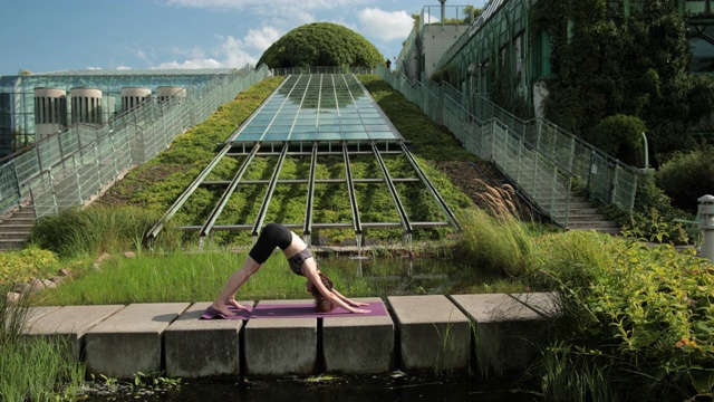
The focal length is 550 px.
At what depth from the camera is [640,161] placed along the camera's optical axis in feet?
56.7

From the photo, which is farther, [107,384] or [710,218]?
[710,218]

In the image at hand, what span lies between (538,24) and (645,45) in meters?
3.71

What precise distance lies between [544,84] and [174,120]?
519 inches

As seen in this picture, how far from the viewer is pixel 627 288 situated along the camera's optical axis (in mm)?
3283

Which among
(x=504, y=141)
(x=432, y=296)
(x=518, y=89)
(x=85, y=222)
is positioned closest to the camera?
(x=432, y=296)

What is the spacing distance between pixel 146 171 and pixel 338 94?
17208 millimetres

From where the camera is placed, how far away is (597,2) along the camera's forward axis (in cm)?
1877

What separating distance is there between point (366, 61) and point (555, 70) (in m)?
46.0

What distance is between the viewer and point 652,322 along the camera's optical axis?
302 centimetres

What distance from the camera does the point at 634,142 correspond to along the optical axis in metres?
16.8

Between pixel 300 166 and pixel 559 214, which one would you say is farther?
pixel 300 166

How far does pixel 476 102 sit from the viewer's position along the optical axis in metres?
23.1

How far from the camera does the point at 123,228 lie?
8922 mm

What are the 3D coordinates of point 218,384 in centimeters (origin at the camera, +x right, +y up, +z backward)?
(-100, -132, -393)

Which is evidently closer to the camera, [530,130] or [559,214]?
[559,214]

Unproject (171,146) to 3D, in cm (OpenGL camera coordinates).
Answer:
(-593, 173, -1750)

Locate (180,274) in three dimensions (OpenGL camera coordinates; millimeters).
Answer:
(-1953, -807, -6055)

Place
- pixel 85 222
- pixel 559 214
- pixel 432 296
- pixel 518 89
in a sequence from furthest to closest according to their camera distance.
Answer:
1. pixel 518 89
2. pixel 559 214
3. pixel 85 222
4. pixel 432 296

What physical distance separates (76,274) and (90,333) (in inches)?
116

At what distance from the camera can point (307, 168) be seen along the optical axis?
15062 millimetres

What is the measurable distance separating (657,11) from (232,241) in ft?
56.1

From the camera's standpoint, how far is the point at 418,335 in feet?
13.2
